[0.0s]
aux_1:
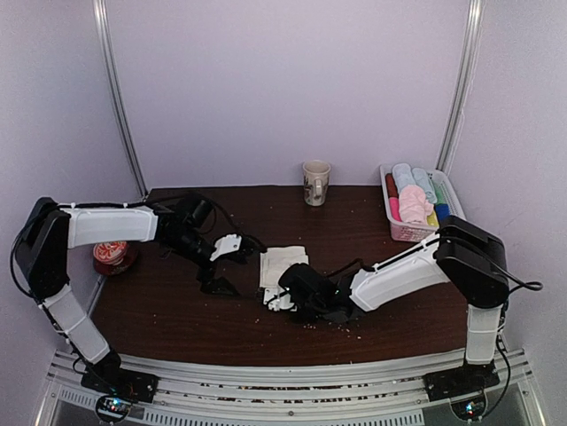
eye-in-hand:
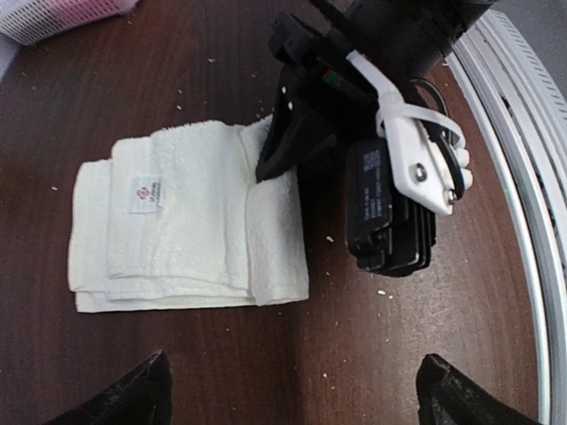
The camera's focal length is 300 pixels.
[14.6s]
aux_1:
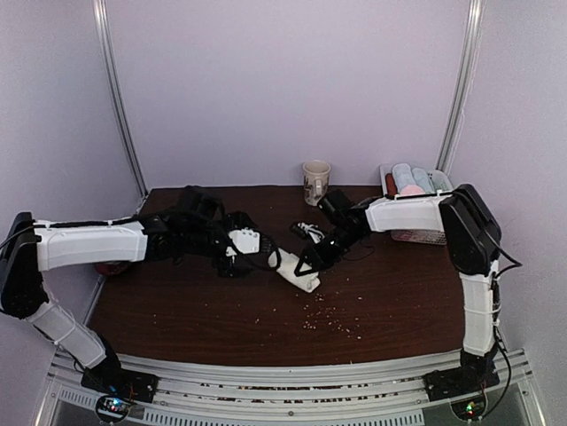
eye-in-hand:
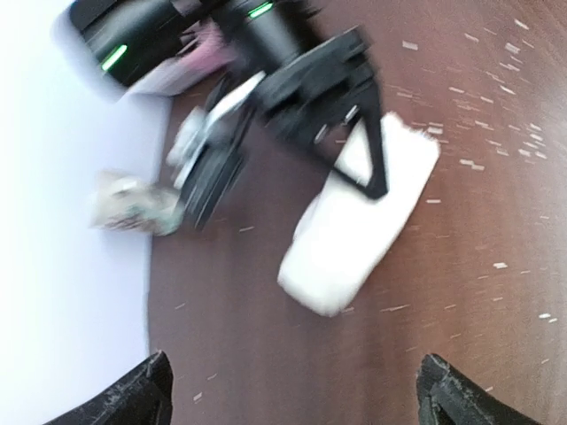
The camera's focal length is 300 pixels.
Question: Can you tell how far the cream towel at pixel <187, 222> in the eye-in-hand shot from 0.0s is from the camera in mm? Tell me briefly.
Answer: Roughly 195 mm from the viewpoint.

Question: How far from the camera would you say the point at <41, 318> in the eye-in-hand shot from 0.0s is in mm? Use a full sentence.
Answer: The camera is 190 mm from the point at <41, 318> in the eye-in-hand shot from 0.0s.

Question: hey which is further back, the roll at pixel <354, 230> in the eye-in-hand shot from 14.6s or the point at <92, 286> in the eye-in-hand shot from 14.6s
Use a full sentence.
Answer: The point at <92, 286> in the eye-in-hand shot from 14.6s is further away.

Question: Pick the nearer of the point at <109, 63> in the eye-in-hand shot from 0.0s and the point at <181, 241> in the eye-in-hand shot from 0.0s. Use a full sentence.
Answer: The point at <181, 241> in the eye-in-hand shot from 0.0s is the nearer one.

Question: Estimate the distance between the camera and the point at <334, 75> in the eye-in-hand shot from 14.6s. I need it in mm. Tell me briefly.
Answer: Approximately 140 mm.

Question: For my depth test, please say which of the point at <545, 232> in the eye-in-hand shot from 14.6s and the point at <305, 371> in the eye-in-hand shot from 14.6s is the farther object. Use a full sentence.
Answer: The point at <305, 371> in the eye-in-hand shot from 14.6s lies farther out.

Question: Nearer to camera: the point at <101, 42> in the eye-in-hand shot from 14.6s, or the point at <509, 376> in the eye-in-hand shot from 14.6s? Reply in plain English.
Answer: The point at <101, 42> in the eye-in-hand shot from 14.6s, I think.

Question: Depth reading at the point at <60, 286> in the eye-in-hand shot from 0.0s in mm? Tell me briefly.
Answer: Roughly 199 mm.

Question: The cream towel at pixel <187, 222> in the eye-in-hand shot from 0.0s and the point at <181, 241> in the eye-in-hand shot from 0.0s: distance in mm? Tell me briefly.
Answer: Close to 15 mm.

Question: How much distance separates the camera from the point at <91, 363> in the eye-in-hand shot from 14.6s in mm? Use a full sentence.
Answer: The camera is 390 mm from the point at <91, 363> in the eye-in-hand shot from 14.6s.

